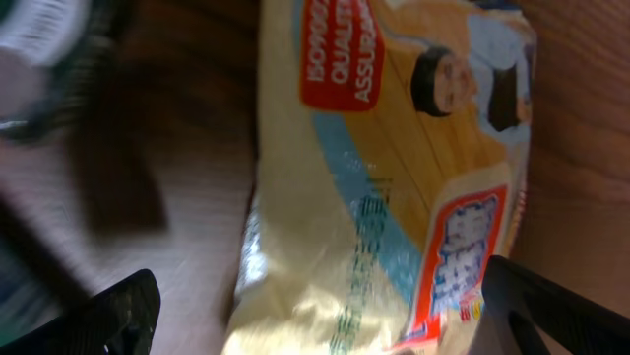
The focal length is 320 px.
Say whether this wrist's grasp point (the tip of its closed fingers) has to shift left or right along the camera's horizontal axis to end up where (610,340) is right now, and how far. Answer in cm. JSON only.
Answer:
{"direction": "right", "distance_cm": 5.1}

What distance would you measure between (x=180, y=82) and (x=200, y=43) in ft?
0.046

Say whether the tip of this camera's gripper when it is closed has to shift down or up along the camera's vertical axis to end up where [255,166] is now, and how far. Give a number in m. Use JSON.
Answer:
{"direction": "up", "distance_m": 0.039}

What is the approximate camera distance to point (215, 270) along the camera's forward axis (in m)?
0.126

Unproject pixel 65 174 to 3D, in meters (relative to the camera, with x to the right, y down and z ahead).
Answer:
(-0.077, -0.001, 0.099)

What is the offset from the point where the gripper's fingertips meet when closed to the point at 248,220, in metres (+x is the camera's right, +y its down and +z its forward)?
(-0.025, -0.017, 0.031)

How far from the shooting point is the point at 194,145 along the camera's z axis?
4.38 inches

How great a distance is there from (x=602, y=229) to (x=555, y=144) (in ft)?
0.332

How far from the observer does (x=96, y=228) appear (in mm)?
106

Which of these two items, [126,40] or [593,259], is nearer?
[126,40]

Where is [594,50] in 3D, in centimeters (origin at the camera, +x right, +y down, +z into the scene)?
(15.9, -7.1, 17.9)

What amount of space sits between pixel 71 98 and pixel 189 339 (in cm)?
9.9

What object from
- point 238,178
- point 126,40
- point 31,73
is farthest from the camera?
point 238,178

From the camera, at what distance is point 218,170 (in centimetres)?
11.7

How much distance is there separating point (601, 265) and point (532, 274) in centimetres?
24.4

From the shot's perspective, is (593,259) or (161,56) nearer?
(161,56)

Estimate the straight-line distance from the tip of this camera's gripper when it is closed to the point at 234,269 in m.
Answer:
0.046

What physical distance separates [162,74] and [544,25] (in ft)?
0.592

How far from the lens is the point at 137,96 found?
0.331 feet

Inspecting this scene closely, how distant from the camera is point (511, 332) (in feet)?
0.268

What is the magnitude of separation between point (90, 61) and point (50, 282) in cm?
7.4

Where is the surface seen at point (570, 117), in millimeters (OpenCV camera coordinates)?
(152, -34, 186)

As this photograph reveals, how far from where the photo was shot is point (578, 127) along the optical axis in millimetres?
192

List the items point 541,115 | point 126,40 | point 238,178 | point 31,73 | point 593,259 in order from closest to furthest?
point 31,73 < point 126,40 < point 238,178 < point 541,115 < point 593,259

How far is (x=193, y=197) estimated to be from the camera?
0.380 ft

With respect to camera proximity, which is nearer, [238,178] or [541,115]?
[238,178]

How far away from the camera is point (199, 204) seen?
117 millimetres
